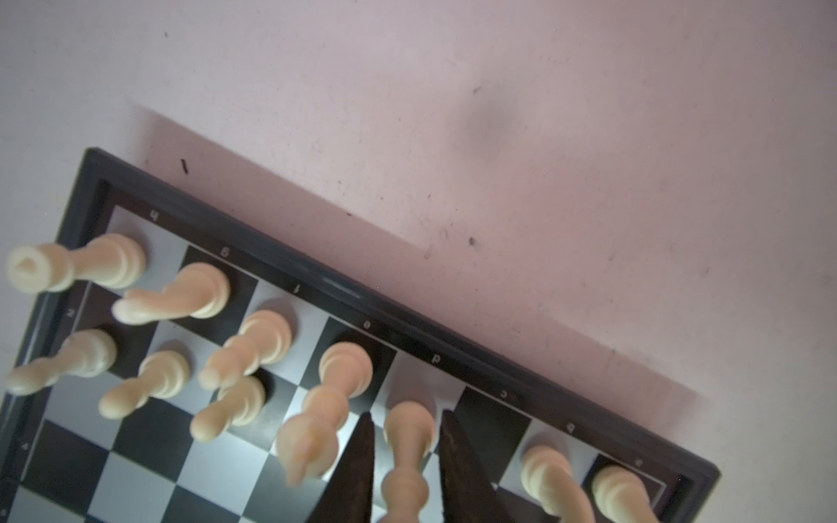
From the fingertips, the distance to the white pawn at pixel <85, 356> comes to 0.109 m.
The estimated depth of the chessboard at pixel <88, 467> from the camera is 0.113 m.
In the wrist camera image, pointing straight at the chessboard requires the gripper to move down.
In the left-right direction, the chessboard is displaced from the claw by 0.121 m to the left.
